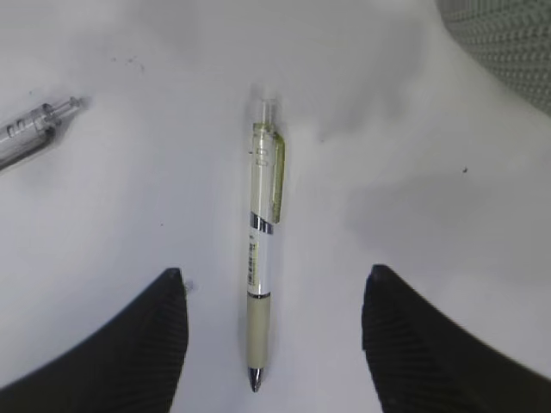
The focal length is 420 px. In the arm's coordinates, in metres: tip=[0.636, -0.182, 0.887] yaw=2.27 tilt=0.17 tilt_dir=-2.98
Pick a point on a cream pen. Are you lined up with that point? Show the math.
Cream pen: at (263, 258)
Where the gripper would land: (254, 191)
Error right in the picture ≈ 0.004 m
Error up in the picture ≈ -0.033 m
Picture right, in the arm's axes = (cos(yaw), sin(yaw)) = (cos(2.27), sin(2.27)) = (-0.644, 0.765)
Picture up, in the arm's axes = (-sin(yaw), cos(yaw)) = (-0.765, -0.644)
Move = error right × picture right + error up × picture up = 0.004 × (-0.644, 0.765) + (-0.033) × (-0.765, -0.644) = (0.023, 0.024) m
Goal = tip + move = (0.636, -0.182) + (0.023, 0.024) = (0.659, -0.158) m
Distance to move = √(0.023² + 0.024²) = 0.033 m
Lined up (within 0.02 m)? 0.033 ≥ 0.02, so no
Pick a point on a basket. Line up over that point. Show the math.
Basket: at (507, 42)
Where the gripper would land: (254, 191)
Error right in the picture ≈ 0.091 m
Error up in the picture ≈ 0.066 m
Picture right, in the arm's axes = (cos(yaw), sin(yaw)) = (cos(2.27), sin(2.27)) = (-0.644, 0.765)
Picture up, in the arm's axes = (-sin(yaw), cos(yaw)) = (-0.765, -0.644)
Move = error right × picture right + error up × picture up = 0.091 × (-0.644, 0.765) + 0.066 × (-0.765, -0.644) = (-0.109, 0.027) m
Goal = tip + move = (0.636, -0.182) + (-0.109, 0.027) = (0.527, -0.155) m
Distance to move = √((-0.109)² + 0.027²) = 0.112 m
Lined up before the move (within 0.02 m)? 0.112 ≥ 0.02, so no
